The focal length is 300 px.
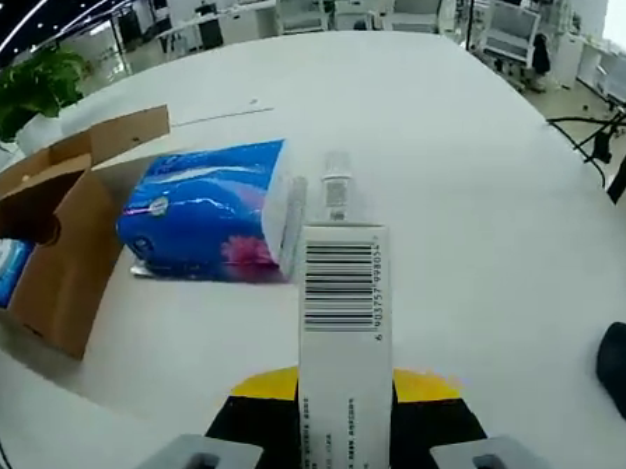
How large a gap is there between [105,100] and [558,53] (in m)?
3.805

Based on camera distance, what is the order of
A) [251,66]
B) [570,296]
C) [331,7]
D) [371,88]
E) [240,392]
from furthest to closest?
[331,7] > [251,66] > [371,88] > [570,296] > [240,392]

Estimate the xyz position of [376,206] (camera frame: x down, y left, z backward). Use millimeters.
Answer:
(-25, -56, -257)

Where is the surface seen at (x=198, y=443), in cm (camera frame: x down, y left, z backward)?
(5.4, 3.1, -5.9)

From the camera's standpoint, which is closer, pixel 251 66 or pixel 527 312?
pixel 527 312

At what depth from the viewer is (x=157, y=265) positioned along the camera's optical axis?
22.7 centimetres

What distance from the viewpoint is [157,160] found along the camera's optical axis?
0.247 m

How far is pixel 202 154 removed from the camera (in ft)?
0.786

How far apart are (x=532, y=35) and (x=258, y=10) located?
256.6 cm

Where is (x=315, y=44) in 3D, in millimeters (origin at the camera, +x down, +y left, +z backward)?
(-517, 2, -681)

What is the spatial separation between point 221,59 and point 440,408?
2.931ft

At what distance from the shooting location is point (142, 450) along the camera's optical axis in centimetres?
14.0

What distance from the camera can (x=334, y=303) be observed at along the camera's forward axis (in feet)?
0.279

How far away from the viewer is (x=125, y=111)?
57.4 cm

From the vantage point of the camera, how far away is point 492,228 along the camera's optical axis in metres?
0.225

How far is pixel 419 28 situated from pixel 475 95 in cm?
178.3

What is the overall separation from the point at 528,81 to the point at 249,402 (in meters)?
3.408

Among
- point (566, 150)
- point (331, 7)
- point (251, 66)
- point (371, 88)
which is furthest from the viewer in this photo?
point (331, 7)

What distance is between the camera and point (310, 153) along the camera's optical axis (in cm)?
32.1

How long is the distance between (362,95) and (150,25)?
598.6 centimetres

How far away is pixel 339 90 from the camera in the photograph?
437 millimetres

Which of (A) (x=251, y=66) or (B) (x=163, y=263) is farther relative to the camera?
(A) (x=251, y=66)

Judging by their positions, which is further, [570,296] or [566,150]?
[566,150]
